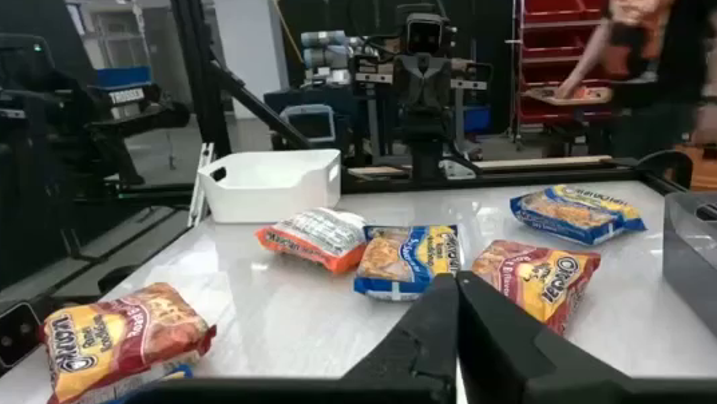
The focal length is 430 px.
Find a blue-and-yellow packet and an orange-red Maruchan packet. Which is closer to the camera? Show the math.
Blue-and-yellow packet: pixel (570, 212), depth: about 53.7 cm
Orange-red Maruchan packet: pixel (320, 234), depth: about 48.7 cm
Comparison: 48.7 < 53.7
Answer: orange-red Maruchan packet
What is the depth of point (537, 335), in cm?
7.0
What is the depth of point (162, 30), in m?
3.798
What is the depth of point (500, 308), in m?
0.082
